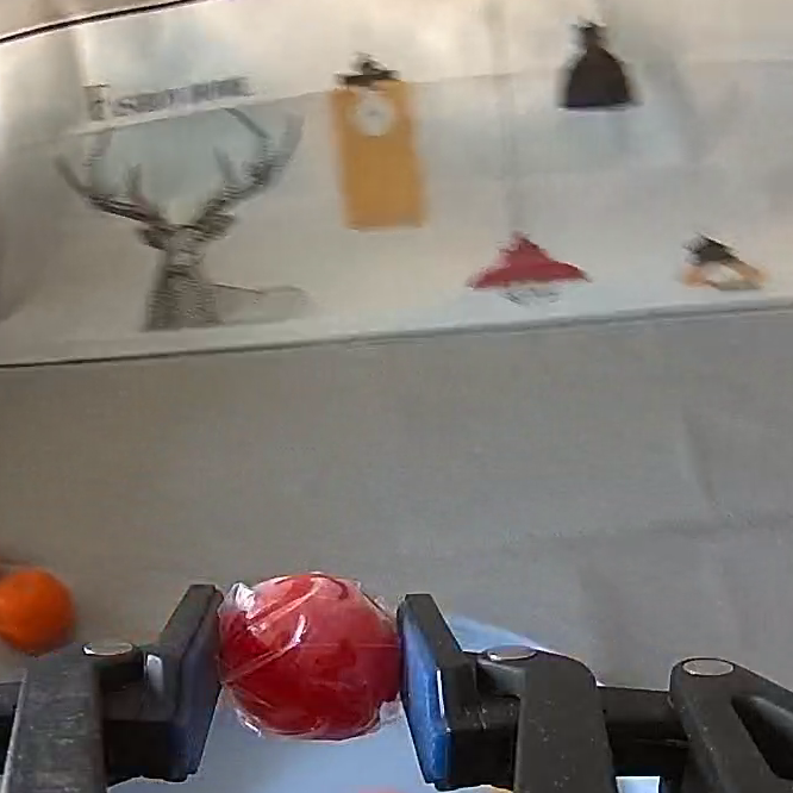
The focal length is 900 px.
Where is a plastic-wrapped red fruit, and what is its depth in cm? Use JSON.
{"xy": [310, 654], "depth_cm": 12.6}
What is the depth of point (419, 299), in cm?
60.7
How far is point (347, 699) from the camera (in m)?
0.12
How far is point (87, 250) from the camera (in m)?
0.70
